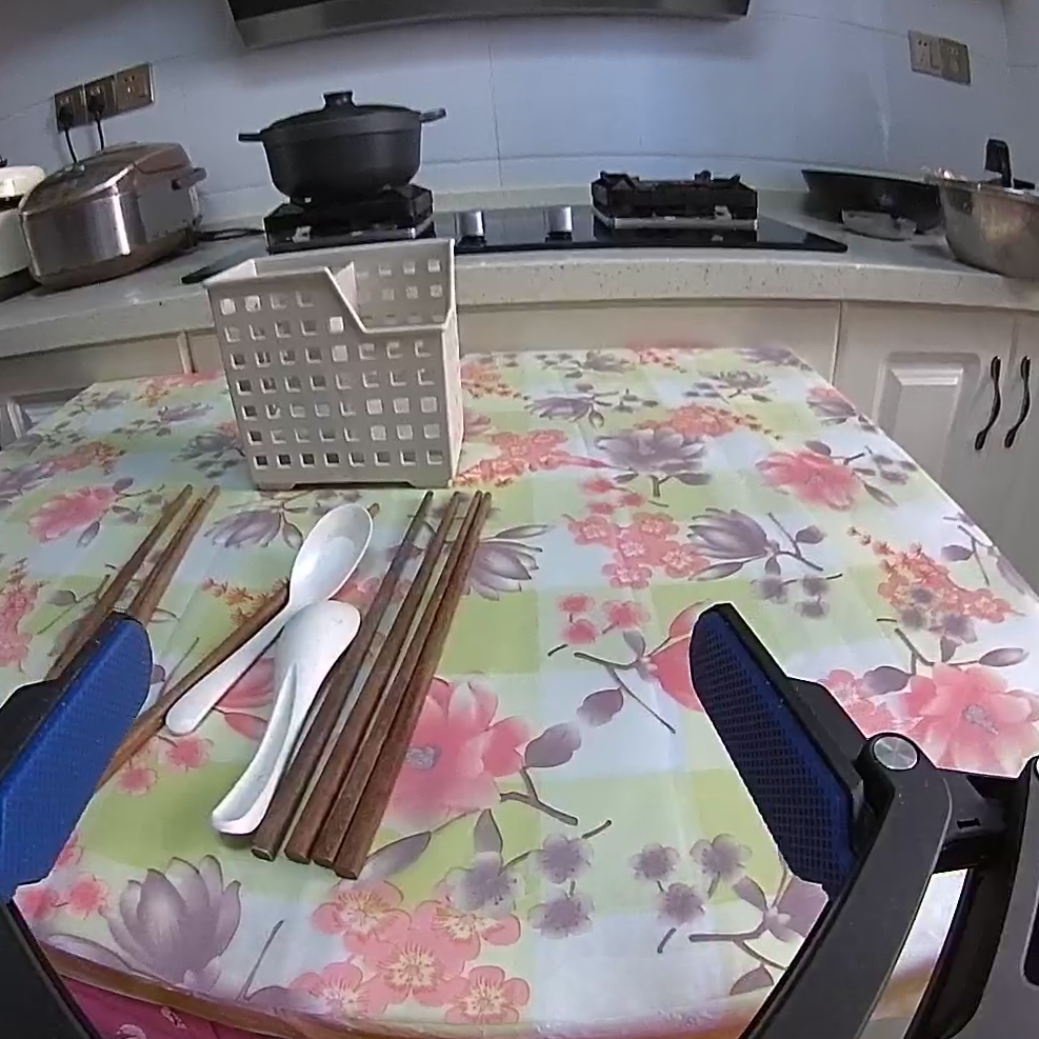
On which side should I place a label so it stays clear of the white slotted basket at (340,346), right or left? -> right
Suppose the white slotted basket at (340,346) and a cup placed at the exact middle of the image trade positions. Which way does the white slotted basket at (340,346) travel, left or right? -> right
